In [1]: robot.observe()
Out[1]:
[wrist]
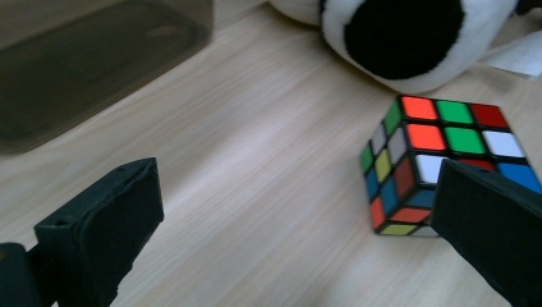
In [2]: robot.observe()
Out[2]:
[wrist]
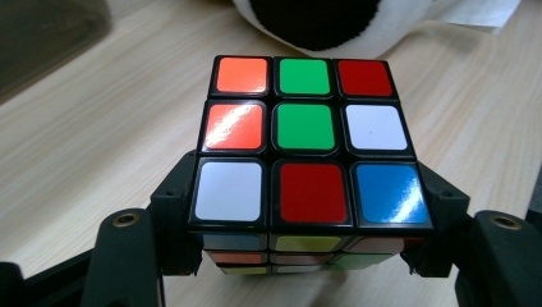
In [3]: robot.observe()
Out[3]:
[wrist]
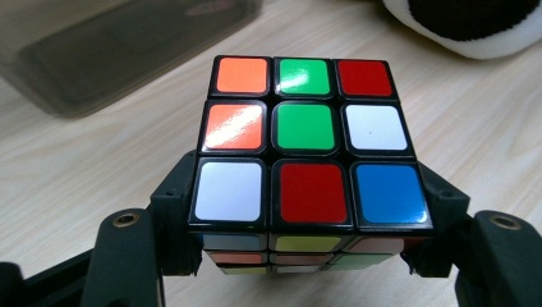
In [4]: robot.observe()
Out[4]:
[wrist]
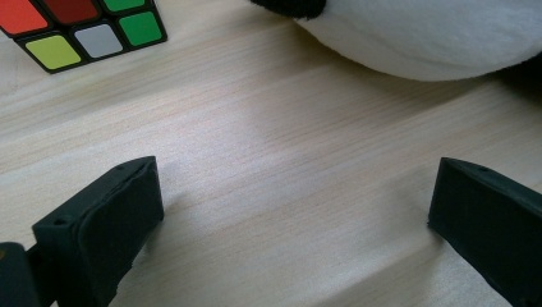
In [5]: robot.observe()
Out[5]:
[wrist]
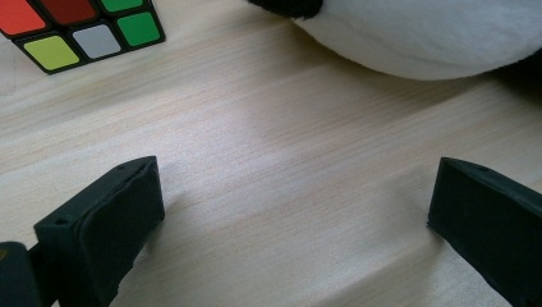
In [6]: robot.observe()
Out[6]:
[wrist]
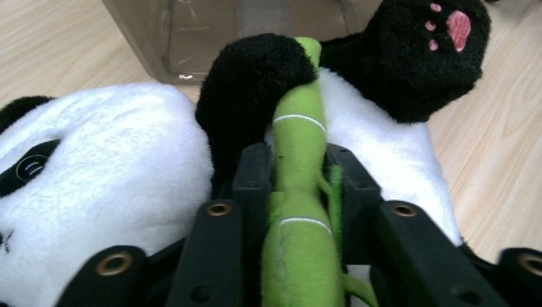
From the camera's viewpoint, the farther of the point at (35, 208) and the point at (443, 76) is the point at (443, 76).
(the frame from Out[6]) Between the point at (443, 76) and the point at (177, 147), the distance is 0.099 metres.
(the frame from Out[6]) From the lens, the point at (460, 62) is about 0.099 metres away.
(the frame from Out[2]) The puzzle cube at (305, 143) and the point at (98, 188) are 0.118 metres apart.
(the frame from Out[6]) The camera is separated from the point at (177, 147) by 0.099 metres.
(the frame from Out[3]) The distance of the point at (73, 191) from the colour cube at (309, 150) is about 0.150 metres.
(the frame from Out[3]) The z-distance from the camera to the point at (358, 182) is 0.068 metres.
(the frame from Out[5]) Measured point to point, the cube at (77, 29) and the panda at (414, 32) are 0.125 metres apart.
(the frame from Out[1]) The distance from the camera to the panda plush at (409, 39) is 0.178 metres.
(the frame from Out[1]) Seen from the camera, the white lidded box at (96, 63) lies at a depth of 0.184 metres.
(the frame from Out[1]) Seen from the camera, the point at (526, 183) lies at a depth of 0.107 metres.
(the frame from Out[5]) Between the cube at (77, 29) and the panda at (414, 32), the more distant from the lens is the cube.
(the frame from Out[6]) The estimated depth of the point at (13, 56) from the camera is 0.223 metres.
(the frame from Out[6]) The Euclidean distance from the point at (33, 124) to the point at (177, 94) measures 0.056 metres.
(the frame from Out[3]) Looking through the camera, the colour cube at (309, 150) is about 0.072 metres away.
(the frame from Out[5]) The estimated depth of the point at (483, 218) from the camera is 0.067 metres.
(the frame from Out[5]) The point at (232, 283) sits 0.087 metres from the camera.
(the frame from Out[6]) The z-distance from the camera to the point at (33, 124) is 0.108 metres.
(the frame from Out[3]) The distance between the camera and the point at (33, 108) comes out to 0.194 metres.
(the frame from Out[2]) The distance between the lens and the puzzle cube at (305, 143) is 0.073 metres.
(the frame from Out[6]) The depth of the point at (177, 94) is 0.120 metres.
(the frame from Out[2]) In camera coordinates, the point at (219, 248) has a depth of 0.072 metres.
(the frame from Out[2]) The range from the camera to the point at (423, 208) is 0.065 metres.
